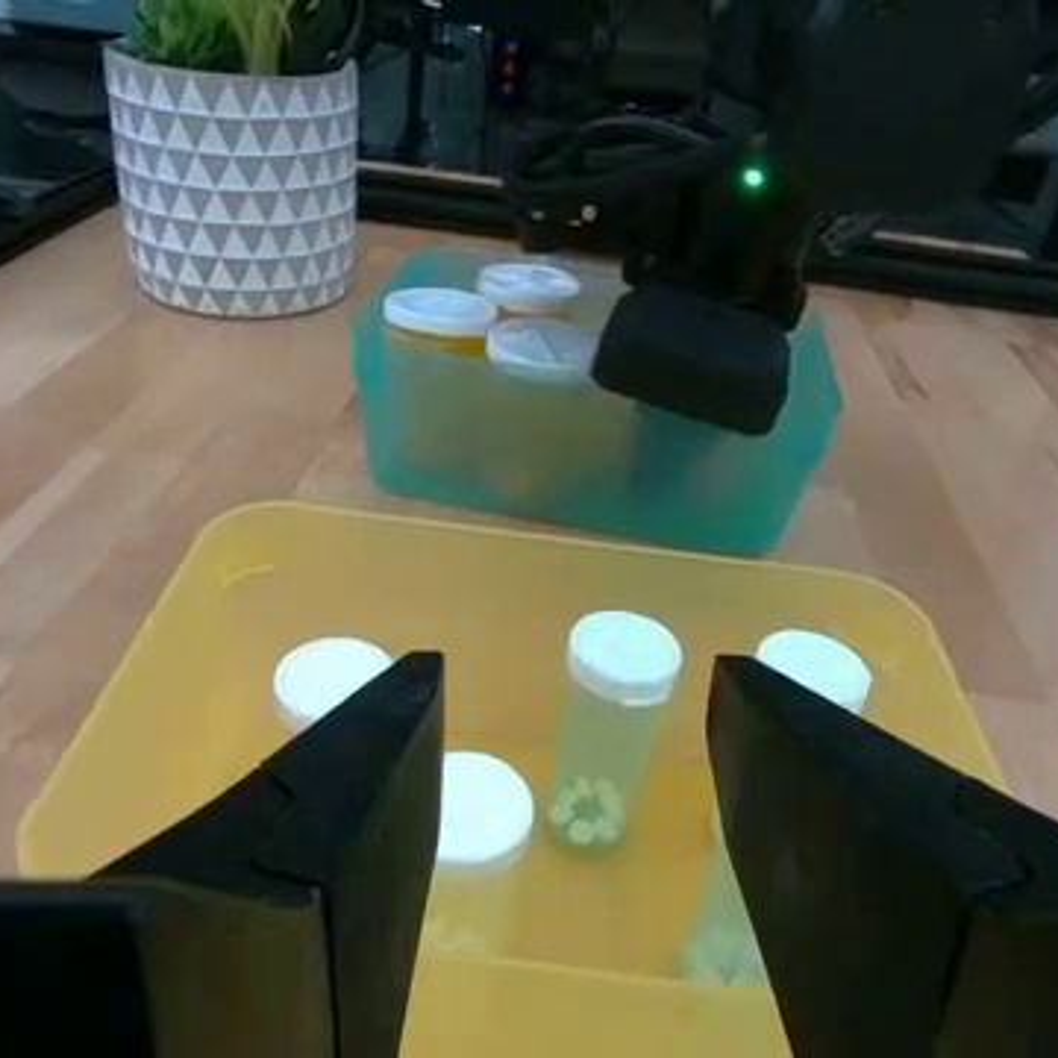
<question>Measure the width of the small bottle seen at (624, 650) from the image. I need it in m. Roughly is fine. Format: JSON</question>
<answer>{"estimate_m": 0.02}</answer>
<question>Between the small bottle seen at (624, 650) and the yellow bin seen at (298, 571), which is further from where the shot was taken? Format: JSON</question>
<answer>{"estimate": "yellow bin"}</answer>
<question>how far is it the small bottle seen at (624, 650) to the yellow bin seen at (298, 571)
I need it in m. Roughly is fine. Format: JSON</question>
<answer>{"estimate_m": 0.09}</answer>
